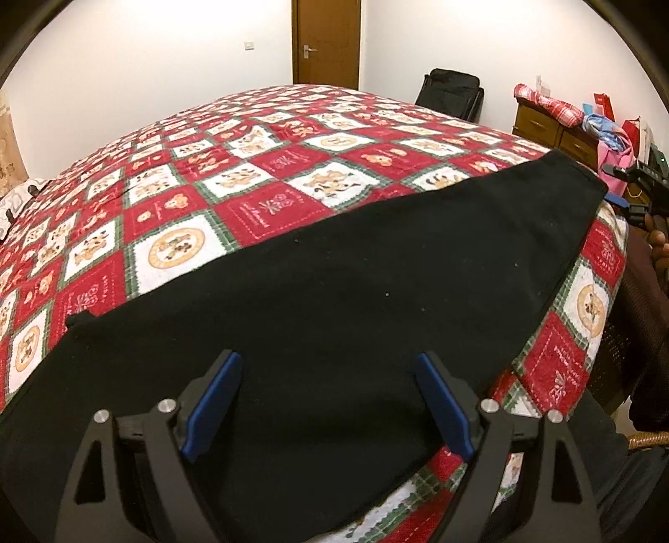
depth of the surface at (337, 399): 10.0cm
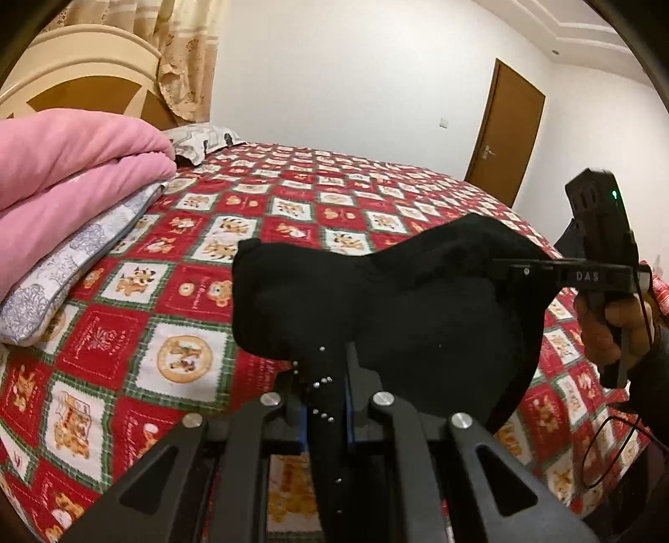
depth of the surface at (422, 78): 163.5cm
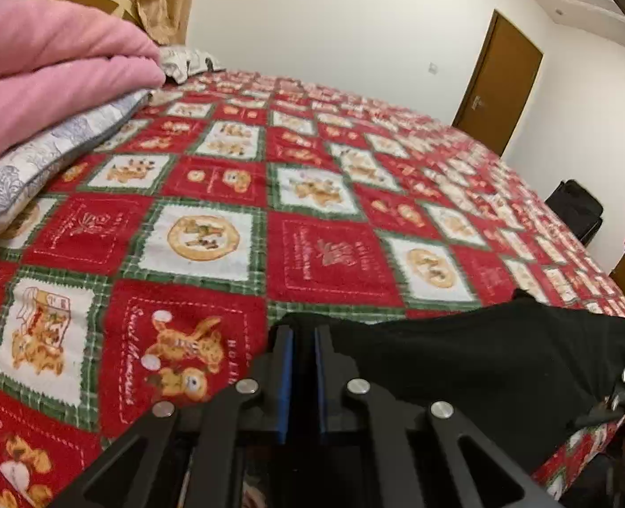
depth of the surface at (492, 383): 14.2cm
